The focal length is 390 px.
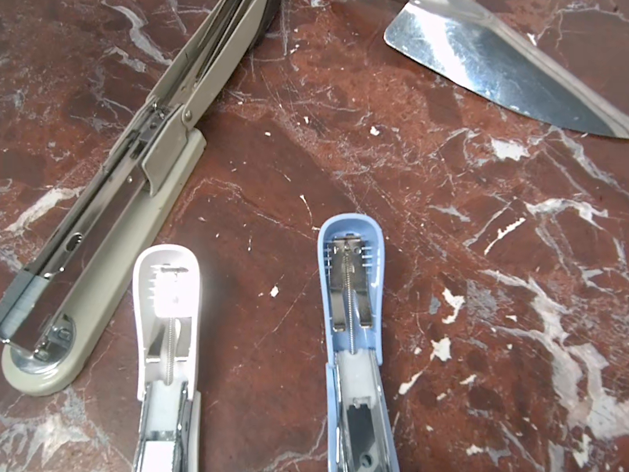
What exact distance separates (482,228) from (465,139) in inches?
2.29

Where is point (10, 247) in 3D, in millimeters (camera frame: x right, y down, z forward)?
(-164, 6, 203)

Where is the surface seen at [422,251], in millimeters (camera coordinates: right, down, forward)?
(55, 8, 207)

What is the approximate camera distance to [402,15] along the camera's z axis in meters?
0.268

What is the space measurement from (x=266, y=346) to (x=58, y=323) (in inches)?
3.65

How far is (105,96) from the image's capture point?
0.258 metres

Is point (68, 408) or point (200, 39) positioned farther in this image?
point (200, 39)

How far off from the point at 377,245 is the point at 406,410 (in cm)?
6.9

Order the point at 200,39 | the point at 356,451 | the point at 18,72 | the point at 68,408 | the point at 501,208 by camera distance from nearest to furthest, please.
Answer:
the point at 356,451
the point at 68,408
the point at 501,208
the point at 200,39
the point at 18,72

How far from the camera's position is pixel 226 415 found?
6.51 inches

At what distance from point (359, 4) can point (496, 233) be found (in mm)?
193

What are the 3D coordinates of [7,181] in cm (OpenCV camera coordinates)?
(-18.0, -2.9, 22.4)

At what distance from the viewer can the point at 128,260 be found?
0.628ft

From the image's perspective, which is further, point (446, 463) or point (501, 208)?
point (501, 208)

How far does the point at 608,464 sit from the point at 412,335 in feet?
0.297

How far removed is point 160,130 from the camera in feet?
0.668

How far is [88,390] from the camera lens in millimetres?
169

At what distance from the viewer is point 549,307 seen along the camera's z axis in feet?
0.637

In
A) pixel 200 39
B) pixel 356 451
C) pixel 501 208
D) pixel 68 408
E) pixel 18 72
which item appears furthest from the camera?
pixel 18 72

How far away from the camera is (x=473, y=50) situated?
0.260m

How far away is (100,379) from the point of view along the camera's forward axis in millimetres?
171

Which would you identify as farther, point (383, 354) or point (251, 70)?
point (251, 70)

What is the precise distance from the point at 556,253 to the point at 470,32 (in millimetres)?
139
